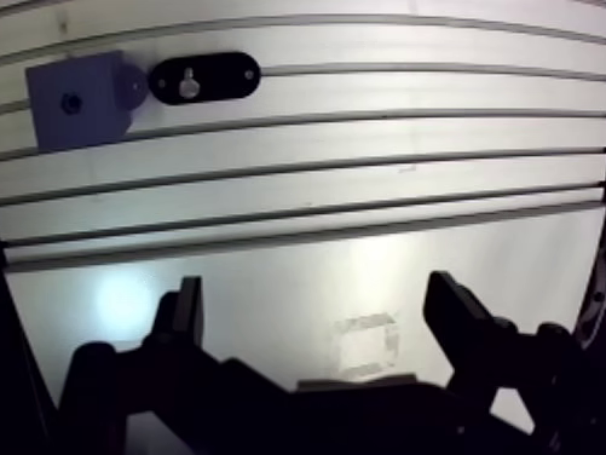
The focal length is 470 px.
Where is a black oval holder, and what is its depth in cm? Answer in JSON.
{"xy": [203, 80], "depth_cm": 41.8}
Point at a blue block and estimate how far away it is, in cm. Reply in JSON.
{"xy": [75, 101], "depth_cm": 37.1}
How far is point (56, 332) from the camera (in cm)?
51.9
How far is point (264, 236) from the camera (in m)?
0.501
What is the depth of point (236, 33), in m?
0.411
